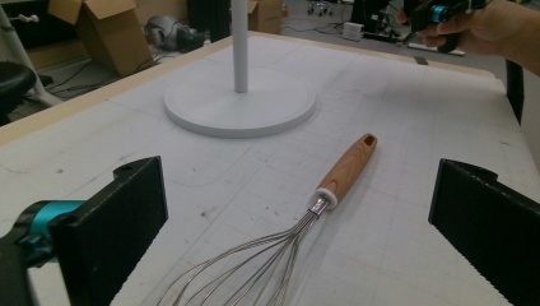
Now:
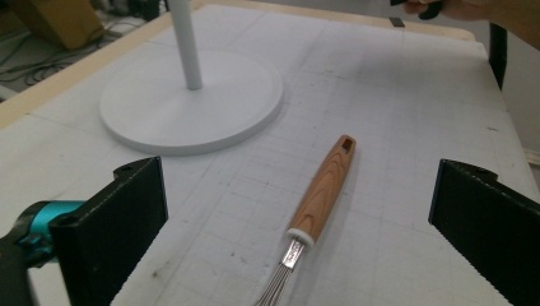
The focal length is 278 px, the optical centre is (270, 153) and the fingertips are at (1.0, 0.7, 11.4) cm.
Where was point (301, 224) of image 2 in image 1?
[327, 185]
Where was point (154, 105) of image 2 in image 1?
[208, 100]
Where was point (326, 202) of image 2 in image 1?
[349, 174]
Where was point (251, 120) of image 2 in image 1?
[288, 117]
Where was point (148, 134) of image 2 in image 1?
[203, 119]
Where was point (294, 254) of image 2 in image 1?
[320, 205]
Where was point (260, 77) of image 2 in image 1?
[297, 88]
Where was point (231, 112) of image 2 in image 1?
[271, 110]
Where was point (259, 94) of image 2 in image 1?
[295, 100]
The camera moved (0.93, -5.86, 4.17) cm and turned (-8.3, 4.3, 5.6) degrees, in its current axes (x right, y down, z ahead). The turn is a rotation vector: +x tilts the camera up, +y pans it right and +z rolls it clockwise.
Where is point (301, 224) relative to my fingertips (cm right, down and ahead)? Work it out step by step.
Match in image 1: (327, 185)
Lens distortion: small
Without the rotation = (327, 185) rotated by (8.3, -4.3, -5.6) degrees = (306, 140)
Shift in y = 140 - 224 = -84 px
Pixels from centre = 140 - 153 = -13 px
Depth = (focal length × move down - pixels from centre × move ahead) / shift = (278 × (-5.86) - (-13) × 4.17) / (-84) = (-1629.08 - (-54.21)) / (-84) = -1574.87 / (-84) = 18.7 cm
Right of the camera = (x - centre x) × depth / focal length = (301 - 270) × 18.7 / 278 = 2.1 cm
Down from the camera = (y - centre y) × depth / focal length = (224 - 153) × 18.7 / 278 = 4.8 cm
From the fingertips = (right, down, depth) - fingertips = (2.1, 4.8, 18.7) - (1.0, 0.7, 11.4) = (1.1, 4.1, 7.3) cm
Would the fingertips close on that exact spot? no
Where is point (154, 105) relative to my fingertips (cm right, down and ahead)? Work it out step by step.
Match in image 1: (208, 100)
Lens distortion: small
Without the rotation = (208, 100) rotated by (8.3, -4.3, -5.6) degrees = (176, 63)
Shift in y = 63 - 105 = -42 px
Pixels from centre = 63 - 153 = -90 px
Depth = (focal length × move down - pixels from centre × move ahead) / shift = (278 × (-5.86) - (-90) × 4.17) / (-42) = (-1629.08 - (-375.3)) / (-42) = -1253.78 / (-42) = 29.9 cm
Right of the camera = (x - centre x) × depth / focal length = (154 - 270) × 29.9 / 278 = -12.5 cm
Down from the camera = (y - centre y) × depth / focal length = (105 - 153) × 29.9 / 278 = -5.2 cm
From the fingertips = (right, down, depth) - fingertips = (-12.5, -5.2, 29.9) - (1.0, 0.7, 11.4) = (-13.5, -5.9, 18.5) cm
Would the fingertips close on that exact spot? no
